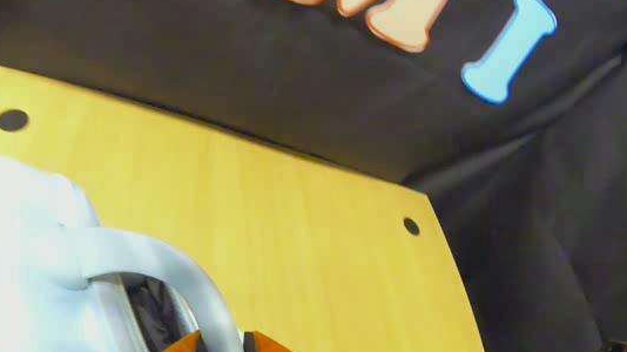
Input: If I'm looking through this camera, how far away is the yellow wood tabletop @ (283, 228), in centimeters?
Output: Approx. 62.2 cm
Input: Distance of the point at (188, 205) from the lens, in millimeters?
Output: Approx. 542 mm
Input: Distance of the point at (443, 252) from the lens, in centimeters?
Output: Approx. 86.5 cm
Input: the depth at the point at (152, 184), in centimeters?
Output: Approx. 53.0 cm
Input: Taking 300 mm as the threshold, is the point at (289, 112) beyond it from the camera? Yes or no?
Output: Yes
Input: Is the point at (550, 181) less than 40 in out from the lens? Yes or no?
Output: Yes
